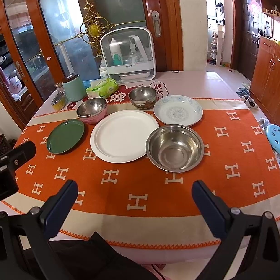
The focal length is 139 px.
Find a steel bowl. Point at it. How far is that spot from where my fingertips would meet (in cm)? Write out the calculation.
Where the fingertips would meet: pixel (136, 178), depth: about 12.9 cm
Steel bowl: pixel (175, 147), depth: about 39.4 cm
Forward = object depth - fingertip depth = 39.4 - 12.9 = 26.5 cm
Right of the fingertips: about 11.6 cm
Down from the fingertips: about -1.5 cm
Total distance = sqrt(forward^2 + right^2 + down^2) = sqrt(26.5^2 + 11.6^2 + (-1.5)^2) = 29.0 cm
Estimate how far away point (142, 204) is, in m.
0.308
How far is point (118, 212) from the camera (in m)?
0.304
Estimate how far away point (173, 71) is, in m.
0.747
